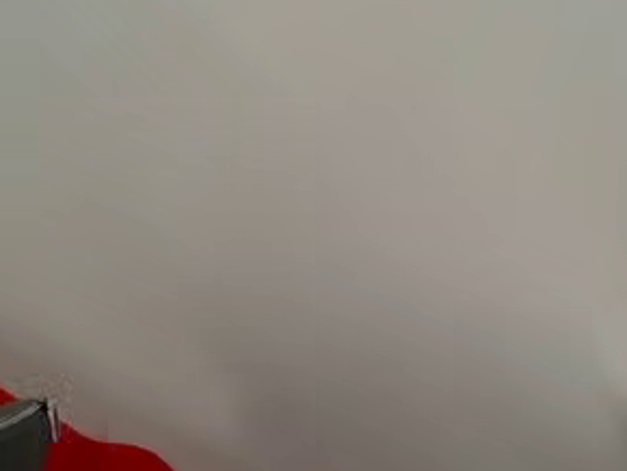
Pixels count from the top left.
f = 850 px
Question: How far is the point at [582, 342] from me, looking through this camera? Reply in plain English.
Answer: It's 11.5 cm away.

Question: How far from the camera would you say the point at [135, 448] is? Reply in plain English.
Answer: Estimated at 12.4 cm.

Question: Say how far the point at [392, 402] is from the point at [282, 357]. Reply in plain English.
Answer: ~1.8 cm

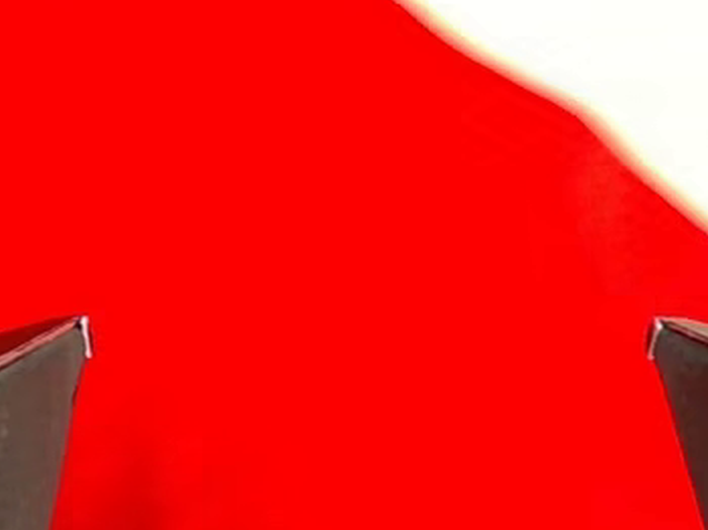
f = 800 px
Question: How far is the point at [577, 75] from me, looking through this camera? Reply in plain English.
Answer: It's 20.4 cm away.

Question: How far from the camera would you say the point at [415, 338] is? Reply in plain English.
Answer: Estimated at 17.9 cm.

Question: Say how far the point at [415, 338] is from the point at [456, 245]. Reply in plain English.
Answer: ~2.5 cm

